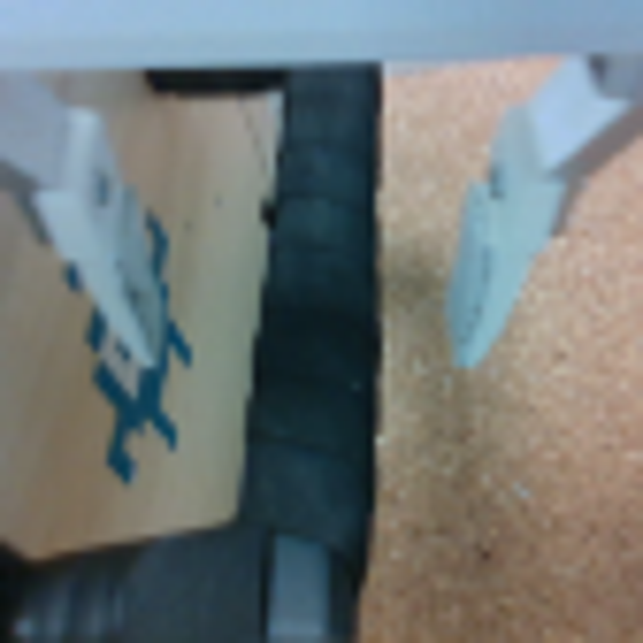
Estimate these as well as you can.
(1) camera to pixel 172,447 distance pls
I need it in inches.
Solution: 10.5
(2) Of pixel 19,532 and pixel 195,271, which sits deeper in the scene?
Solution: pixel 195,271
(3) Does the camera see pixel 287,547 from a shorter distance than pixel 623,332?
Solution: yes
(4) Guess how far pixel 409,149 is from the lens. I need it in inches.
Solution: 16.0
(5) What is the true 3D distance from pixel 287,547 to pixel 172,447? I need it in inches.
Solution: 4.7
